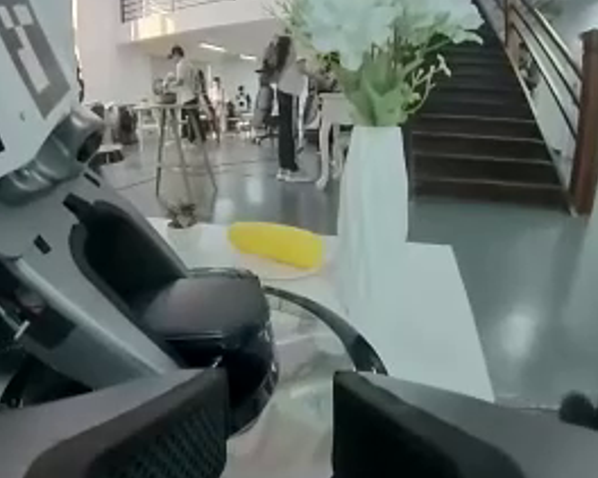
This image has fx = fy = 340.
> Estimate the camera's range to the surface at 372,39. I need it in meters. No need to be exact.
0.22 meters
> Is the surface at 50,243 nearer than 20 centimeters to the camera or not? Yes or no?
yes
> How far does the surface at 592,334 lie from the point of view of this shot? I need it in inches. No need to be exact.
43 inches
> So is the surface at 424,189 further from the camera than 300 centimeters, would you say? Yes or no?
no
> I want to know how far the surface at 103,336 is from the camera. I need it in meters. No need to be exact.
0.11 meters
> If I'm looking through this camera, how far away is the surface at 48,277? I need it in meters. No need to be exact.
0.10 meters
